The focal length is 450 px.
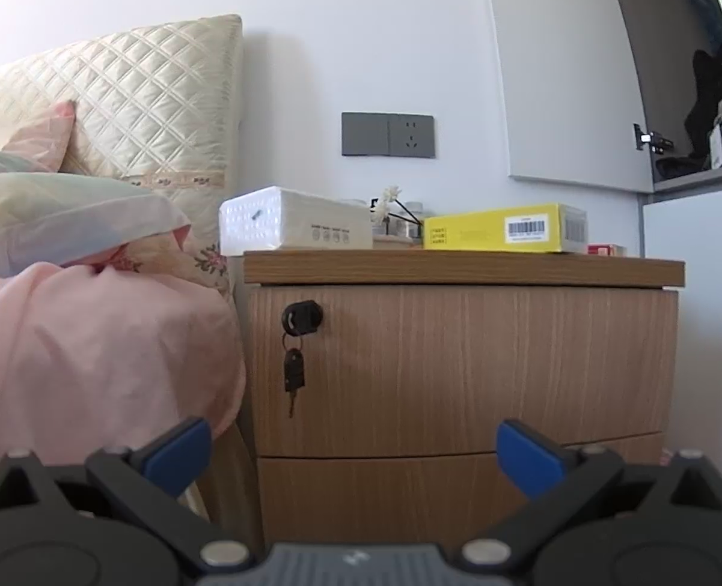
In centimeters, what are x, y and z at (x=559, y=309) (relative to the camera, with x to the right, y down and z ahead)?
(16.5, 1.2, 34.5)

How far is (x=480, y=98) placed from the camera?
790 mm

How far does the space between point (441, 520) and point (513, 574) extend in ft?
1.114

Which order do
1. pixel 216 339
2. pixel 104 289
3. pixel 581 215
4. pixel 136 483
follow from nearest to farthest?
pixel 136 483, pixel 104 289, pixel 581 215, pixel 216 339

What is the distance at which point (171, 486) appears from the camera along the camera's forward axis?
10.0 centimetres

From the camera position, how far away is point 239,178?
0.766 meters

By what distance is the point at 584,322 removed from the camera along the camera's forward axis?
1.137 feet

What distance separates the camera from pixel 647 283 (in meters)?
0.339

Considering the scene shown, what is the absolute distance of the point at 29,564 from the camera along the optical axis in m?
0.043

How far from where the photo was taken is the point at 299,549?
58 millimetres

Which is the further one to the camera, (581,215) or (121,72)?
(121,72)

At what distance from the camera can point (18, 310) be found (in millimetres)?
186

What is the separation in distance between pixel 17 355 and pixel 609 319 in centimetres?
42.3

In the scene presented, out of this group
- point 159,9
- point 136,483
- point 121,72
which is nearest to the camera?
point 136,483

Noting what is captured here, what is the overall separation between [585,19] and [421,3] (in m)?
0.375

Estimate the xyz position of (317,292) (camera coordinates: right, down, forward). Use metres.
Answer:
(-0.033, -0.001, 0.341)

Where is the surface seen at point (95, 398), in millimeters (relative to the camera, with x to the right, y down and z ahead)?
(-150, 58, 214)

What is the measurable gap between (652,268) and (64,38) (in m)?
1.151

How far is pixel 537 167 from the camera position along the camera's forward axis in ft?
2.560

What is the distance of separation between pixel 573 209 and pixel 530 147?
51.3 centimetres

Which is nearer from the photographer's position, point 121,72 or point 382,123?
point 121,72

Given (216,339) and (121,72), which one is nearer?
(216,339)

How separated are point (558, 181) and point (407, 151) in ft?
0.976
